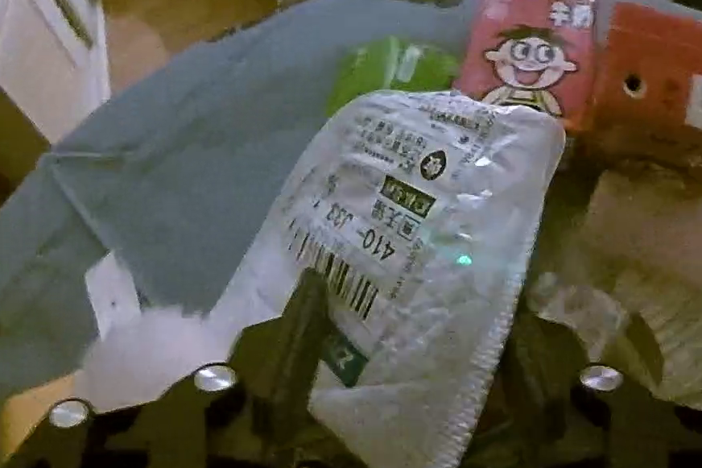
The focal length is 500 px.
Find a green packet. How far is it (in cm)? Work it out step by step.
Pixel: (390, 62)
Edges: (337, 80), (451, 55)
Size in pixels = sqrt((451 - 337)**2 + (80 - 55)**2) = 117 px
Real size ~ 5.4 cm
Distance = focal length * real size / size in pixels = 500 * 5.4 / 117 = 23.1 cm
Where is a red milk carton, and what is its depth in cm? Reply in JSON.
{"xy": [533, 55], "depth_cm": 17.7}
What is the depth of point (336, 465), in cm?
12.0
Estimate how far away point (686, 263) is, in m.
0.140
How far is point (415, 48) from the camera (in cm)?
23.2
